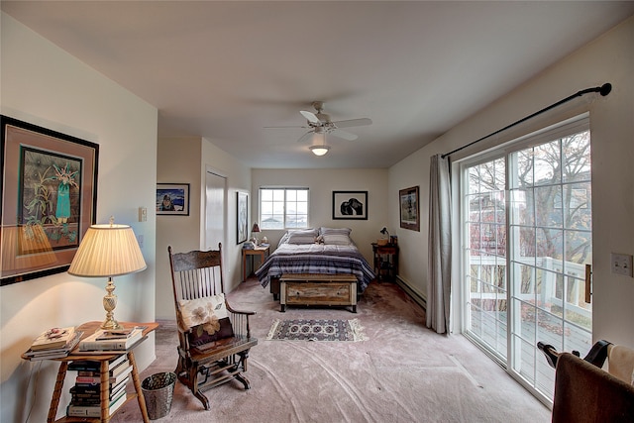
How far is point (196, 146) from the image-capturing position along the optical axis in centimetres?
364

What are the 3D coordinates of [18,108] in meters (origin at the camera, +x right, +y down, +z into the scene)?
(-1.58, -0.54, 1.46)

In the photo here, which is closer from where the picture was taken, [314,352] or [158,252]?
[314,352]

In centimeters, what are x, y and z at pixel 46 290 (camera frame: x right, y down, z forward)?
(-159, 47, 162)

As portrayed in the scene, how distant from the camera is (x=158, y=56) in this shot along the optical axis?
5.73ft

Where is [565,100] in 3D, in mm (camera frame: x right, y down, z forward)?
(1509, -675, 1673)

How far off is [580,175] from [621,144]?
367 mm

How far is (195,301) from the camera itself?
2.35 meters

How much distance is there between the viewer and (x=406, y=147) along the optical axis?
4.20 metres

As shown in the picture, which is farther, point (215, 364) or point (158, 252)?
point (158, 252)

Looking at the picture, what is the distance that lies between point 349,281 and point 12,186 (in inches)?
133

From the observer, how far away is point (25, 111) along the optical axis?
1.49 meters

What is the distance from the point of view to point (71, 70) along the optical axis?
1776mm

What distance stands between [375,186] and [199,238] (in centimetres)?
403

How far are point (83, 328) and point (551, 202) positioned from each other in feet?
10.8

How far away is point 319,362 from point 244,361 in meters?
0.70

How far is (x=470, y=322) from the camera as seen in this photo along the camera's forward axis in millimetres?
3139

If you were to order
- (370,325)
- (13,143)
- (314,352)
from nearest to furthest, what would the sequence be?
(13,143) → (314,352) → (370,325)

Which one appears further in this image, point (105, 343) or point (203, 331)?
point (203, 331)

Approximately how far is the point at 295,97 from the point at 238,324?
8.14ft

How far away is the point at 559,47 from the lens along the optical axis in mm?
1603

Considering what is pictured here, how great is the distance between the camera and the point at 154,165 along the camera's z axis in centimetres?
262

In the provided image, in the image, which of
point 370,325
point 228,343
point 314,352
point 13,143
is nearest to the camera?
point 13,143
